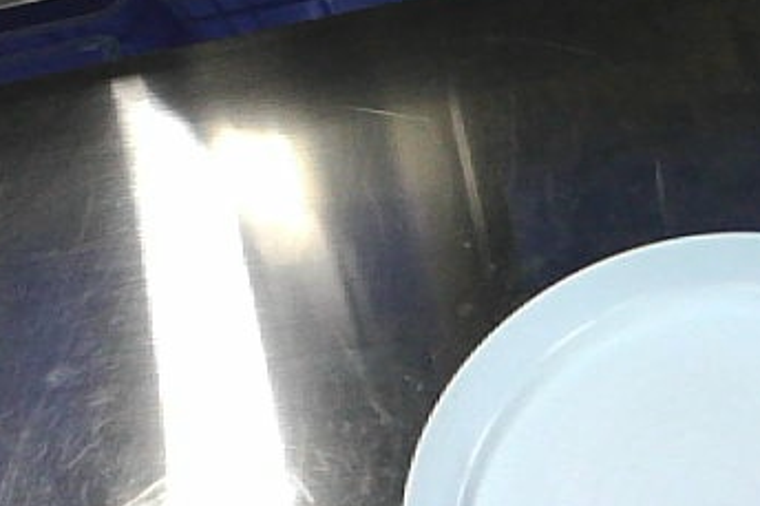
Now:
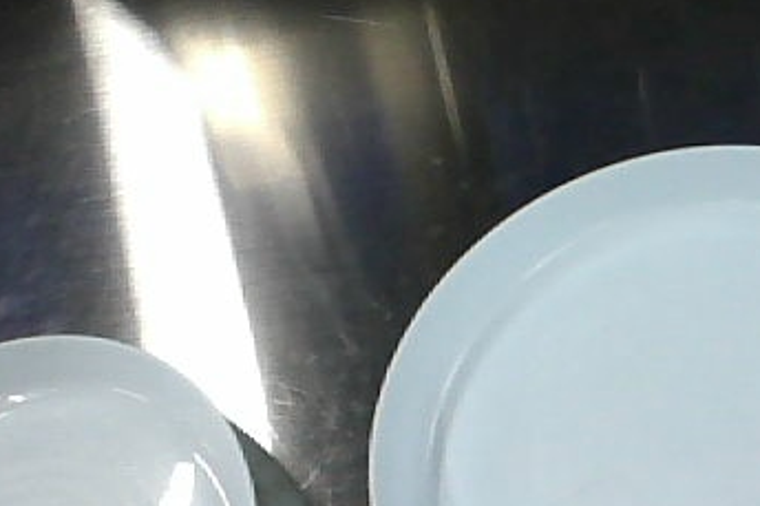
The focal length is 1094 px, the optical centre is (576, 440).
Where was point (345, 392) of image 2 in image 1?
[378, 459]
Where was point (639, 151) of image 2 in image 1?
[656, 237]
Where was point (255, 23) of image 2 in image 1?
[292, 114]
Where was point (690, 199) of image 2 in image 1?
[704, 281]
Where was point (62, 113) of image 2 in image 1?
[115, 197]
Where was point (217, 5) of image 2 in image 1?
[262, 98]
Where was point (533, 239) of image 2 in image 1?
[557, 317]
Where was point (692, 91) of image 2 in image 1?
[706, 181]
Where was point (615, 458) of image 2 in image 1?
out of view
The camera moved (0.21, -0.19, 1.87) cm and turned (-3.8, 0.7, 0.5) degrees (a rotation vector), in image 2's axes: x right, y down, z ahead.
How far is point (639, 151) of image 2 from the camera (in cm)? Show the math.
In image 1: (656, 237)
Lens distortion: small
With the camera's turn undone = (656, 237) rotated by (3.8, -0.7, -0.5) degrees = (642, 160)
Shift in y = 160 - 151 = 9 px, too small to triangulate
Estimated depth ~ 37.2 cm
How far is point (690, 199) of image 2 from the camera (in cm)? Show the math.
In image 1: (704, 281)
Lens distortion: small
With the camera's turn undone = (704, 281) rotated by (3.8, -0.7, -0.5) degrees = (690, 205)
Shift in y = 205 - 199 = 6 px, too small to triangulate
Estimated depth ~ 34.5 cm
